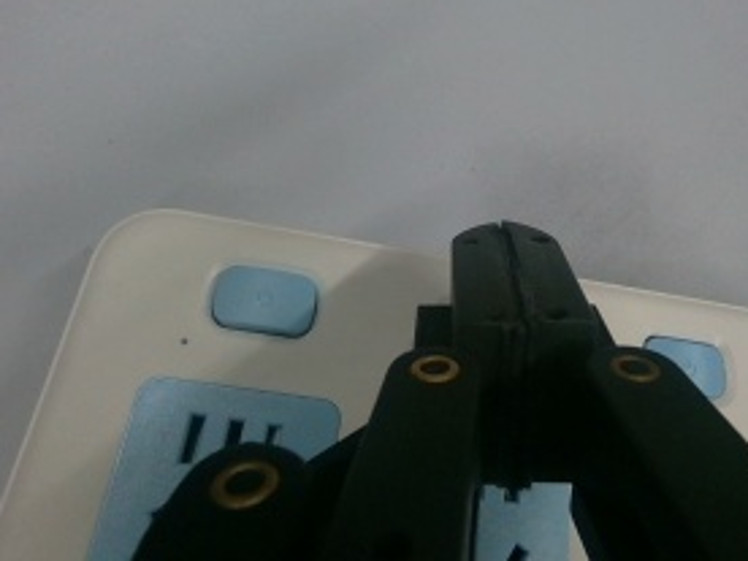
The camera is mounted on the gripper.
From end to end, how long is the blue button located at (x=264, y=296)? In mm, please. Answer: 18 mm
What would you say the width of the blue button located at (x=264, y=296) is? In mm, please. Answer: 12 mm
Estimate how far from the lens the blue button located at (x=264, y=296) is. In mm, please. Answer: 107 mm
